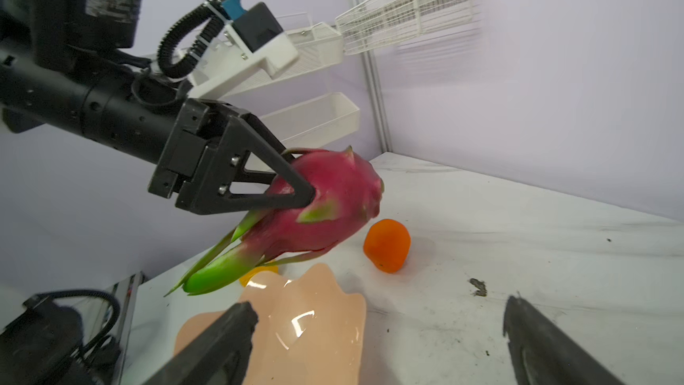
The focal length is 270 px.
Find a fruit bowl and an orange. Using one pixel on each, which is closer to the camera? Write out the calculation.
Fruit bowl: pixel (310, 328), depth ≈ 35.3 cm
Orange: pixel (386, 242), depth ≈ 41.0 cm
Depths: 35.3 < 41.0
Closer: fruit bowl
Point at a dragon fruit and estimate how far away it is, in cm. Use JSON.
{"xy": [305, 230], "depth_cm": 21.6}
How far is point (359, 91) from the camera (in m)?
0.864
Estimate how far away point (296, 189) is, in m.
0.209
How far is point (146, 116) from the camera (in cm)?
18.5
